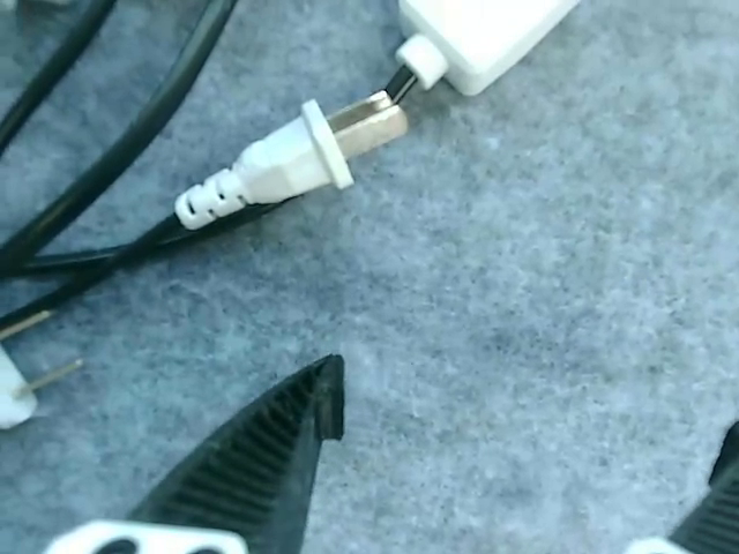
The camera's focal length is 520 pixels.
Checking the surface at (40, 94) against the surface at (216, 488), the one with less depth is the surface at (216, 488).
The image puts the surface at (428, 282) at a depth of 130 mm.
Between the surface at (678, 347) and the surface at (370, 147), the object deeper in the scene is the surface at (678, 347).
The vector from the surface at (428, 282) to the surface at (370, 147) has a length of 37 mm.
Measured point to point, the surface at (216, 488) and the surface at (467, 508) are 71 mm apart.
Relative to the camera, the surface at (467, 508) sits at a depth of 129 mm.
